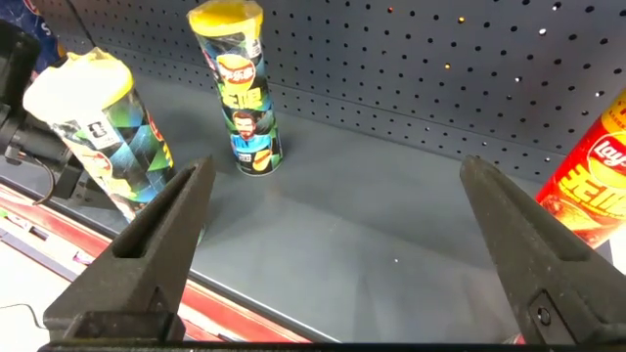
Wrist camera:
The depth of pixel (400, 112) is 0.442 meters.
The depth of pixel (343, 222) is 0.389 meters.
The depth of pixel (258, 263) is 0.356 meters.
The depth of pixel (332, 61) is 0.431 meters.
